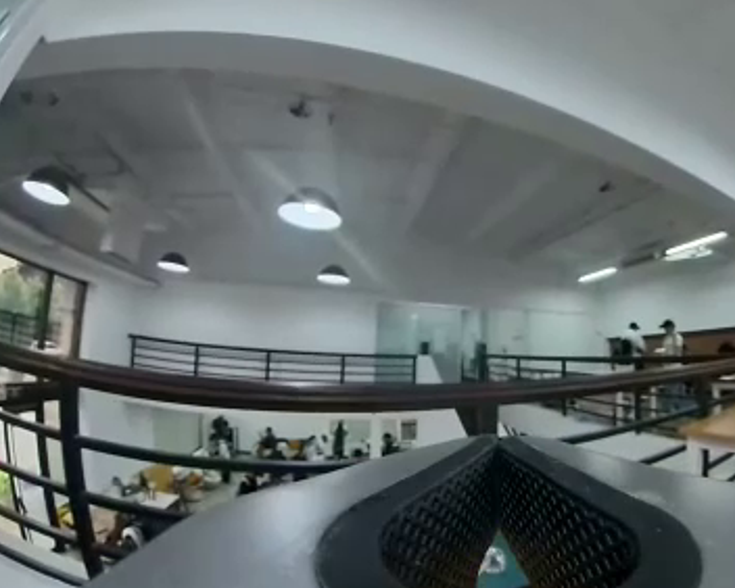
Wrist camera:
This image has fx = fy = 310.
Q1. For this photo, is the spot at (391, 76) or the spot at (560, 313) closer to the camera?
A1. Of the spot at (560, 313) and the spot at (391, 76), the one nearer the lens is the spot at (391, 76).

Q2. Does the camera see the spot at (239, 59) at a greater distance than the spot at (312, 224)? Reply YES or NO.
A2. NO

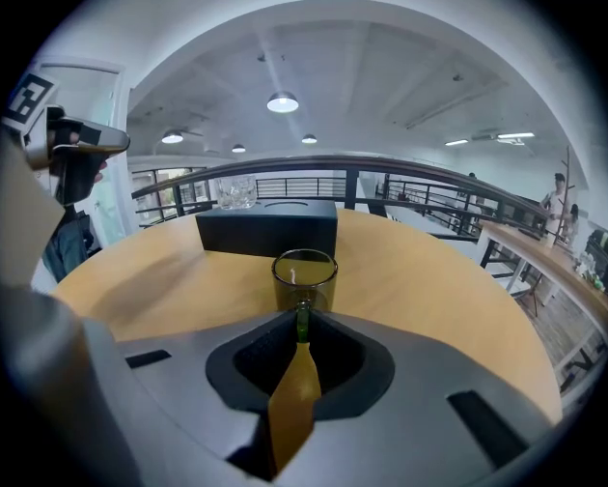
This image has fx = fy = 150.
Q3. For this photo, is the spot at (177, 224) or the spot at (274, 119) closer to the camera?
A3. Of the spot at (274, 119) and the spot at (177, 224), the one nearer the lens is the spot at (177, 224).

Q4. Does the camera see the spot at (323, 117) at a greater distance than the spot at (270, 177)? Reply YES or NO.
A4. NO

